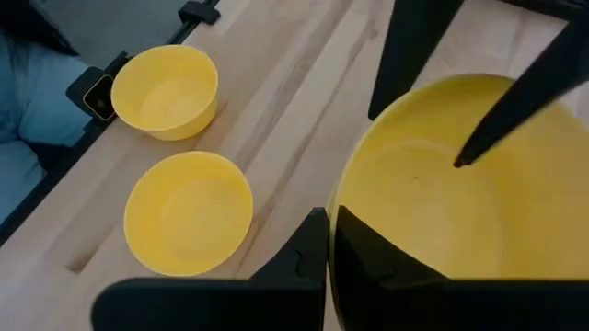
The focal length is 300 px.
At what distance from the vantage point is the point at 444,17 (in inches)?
4.21

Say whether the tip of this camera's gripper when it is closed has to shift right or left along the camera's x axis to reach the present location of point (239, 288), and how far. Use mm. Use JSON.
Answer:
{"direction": "left", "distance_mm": 17}

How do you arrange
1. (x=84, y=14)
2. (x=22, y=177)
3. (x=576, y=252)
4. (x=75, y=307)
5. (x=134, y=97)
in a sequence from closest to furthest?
1. (x=576, y=252)
2. (x=75, y=307)
3. (x=134, y=97)
4. (x=22, y=177)
5. (x=84, y=14)

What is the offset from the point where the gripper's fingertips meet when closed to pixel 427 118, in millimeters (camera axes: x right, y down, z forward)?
(45, -40, 17)

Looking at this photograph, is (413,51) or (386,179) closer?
(413,51)

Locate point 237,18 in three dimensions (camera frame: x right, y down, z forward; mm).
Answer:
(-86, -220, 439)

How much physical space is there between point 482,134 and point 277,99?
30.5cm

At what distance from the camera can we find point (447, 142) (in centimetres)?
13.4

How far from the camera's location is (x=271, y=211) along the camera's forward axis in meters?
0.32

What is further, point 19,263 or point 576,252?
point 19,263

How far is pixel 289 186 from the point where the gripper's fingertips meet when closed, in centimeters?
22.1

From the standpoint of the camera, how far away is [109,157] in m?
0.34

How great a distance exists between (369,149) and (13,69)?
2.781 ft

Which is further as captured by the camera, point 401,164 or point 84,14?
point 84,14

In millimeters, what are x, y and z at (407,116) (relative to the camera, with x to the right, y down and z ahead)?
(46, -21, 123)

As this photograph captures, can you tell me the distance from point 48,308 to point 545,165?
0.39 meters

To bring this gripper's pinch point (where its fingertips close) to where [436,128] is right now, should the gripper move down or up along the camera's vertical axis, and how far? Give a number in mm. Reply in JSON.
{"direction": "up", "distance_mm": 36}

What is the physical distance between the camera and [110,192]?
32.6 centimetres

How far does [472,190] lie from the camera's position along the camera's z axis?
0.14 metres

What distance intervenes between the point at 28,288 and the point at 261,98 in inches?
12.20

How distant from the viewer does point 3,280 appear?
0.943 ft

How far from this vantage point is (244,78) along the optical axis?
1.287 feet

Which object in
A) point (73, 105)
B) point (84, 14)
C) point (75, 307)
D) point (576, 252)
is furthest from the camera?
point (84, 14)

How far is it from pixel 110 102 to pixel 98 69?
38 mm

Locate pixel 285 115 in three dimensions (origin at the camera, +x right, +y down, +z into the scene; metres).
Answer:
(-0.013, -0.065, 0.368)

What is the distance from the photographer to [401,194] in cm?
13.5

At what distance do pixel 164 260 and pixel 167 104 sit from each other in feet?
0.64
